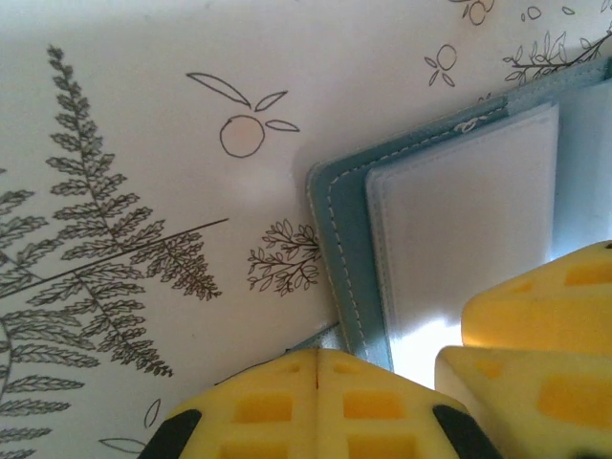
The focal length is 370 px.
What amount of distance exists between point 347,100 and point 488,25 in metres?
0.043

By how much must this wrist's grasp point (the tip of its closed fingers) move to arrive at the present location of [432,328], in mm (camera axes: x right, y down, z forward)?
(31, -8, 4)

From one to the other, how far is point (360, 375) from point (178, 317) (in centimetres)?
3.9

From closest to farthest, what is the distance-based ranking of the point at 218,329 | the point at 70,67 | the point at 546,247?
the point at 70,67 < the point at 218,329 < the point at 546,247

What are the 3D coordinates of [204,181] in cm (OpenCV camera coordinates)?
(-1.9, -0.9, 6.9)

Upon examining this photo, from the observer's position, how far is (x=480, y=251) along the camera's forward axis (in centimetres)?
9.9

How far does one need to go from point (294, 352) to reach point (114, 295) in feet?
0.136

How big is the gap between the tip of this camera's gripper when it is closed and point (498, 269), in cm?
5.8

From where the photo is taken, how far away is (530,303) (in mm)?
79

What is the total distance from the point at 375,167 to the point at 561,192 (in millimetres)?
70

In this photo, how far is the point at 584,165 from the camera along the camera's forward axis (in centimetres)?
10.8

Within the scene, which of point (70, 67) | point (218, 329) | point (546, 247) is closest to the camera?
point (70, 67)

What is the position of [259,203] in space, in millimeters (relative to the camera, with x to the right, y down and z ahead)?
(-10, -5, 75)

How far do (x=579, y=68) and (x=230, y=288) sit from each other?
0.368ft

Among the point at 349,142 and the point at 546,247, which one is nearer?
the point at 349,142

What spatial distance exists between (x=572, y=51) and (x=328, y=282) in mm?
96

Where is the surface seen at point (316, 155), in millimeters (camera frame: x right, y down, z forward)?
(1, -16, 78)

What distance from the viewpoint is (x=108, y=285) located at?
2.62 inches

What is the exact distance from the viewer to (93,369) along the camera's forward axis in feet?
0.229

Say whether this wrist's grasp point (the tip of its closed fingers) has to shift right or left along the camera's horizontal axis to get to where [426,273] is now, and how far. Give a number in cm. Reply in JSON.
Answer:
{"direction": "right", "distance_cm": 2.7}

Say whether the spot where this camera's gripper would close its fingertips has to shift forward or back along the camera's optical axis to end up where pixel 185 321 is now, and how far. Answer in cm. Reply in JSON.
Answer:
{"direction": "back", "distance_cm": 1.8}

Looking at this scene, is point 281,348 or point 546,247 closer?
point 281,348

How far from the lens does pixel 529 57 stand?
0.098 metres

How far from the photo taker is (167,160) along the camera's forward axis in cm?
6.5

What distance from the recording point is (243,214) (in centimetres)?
7.4

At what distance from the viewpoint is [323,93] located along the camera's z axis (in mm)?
75
